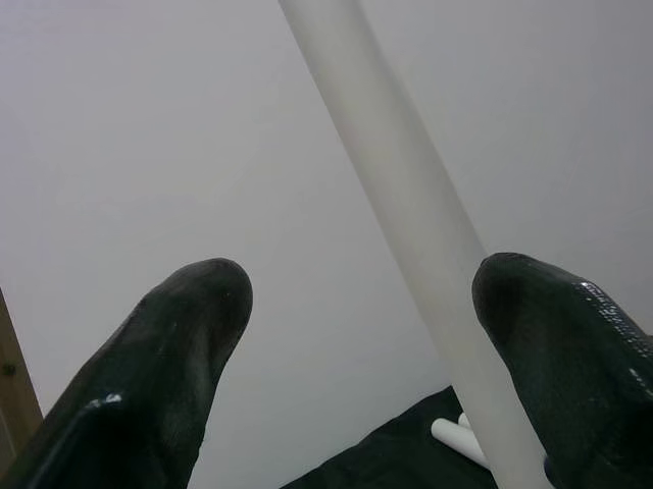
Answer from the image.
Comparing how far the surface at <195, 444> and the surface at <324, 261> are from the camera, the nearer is the surface at <195, 444>.
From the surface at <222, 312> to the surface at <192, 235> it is 431 mm.
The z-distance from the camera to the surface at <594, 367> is 63 mm.
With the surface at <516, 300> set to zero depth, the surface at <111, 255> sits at 371 mm.
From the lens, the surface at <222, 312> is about 87 mm away.
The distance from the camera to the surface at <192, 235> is 492 mm.
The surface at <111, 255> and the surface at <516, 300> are 470 mm apart.
